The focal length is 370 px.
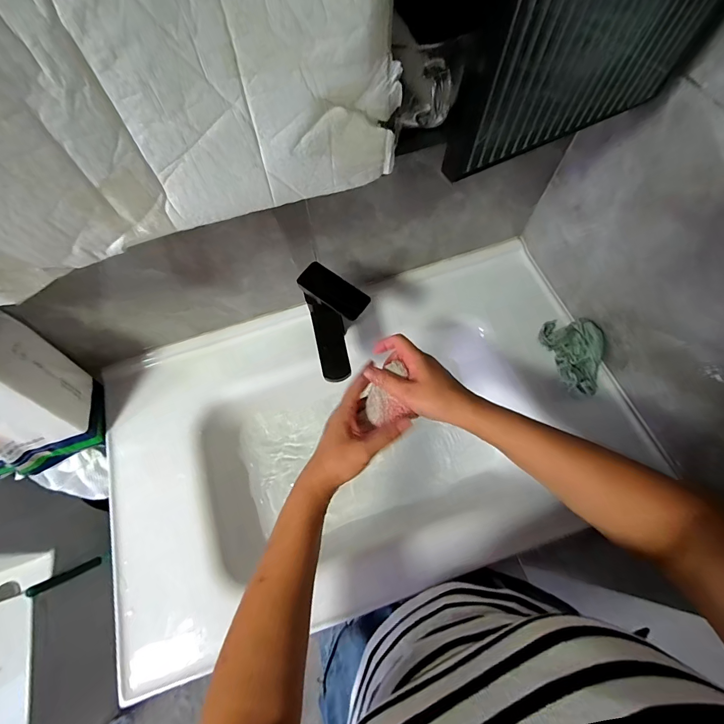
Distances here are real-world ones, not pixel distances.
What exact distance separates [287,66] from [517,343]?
1.727 feet

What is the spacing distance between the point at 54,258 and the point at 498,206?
1.963ft

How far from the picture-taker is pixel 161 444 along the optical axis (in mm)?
569

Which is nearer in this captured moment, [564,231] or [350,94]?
[350,94]

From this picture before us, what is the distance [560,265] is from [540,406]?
241 millimetres

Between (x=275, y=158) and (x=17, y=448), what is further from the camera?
(x=17, y=448)

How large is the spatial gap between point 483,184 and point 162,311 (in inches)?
20.73

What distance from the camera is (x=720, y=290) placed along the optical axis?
41.9cm

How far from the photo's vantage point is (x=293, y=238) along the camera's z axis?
1.664 feet

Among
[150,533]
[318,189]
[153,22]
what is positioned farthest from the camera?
[150,533]

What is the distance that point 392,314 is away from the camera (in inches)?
25.84

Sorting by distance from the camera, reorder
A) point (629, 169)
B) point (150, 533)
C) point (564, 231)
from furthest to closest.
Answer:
point (564, 231)
point (150, 533)
point (629, 169)

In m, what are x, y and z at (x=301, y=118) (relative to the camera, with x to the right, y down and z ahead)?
(-0.044, -0.174, 0.253)

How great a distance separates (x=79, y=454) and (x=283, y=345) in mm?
373

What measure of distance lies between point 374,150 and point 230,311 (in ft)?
1.296

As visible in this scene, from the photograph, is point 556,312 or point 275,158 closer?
point 275,158

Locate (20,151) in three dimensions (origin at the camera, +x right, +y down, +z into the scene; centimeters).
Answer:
(-19.5, -12.1, 19.4)

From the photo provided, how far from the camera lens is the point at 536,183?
592mm

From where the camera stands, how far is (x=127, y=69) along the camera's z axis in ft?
0.623

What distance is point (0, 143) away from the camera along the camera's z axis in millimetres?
186

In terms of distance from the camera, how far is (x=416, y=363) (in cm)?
43.6

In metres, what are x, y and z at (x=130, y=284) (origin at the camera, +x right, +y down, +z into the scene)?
(-0.315, -0.106, 0.477)

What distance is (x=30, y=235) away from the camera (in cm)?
24.1
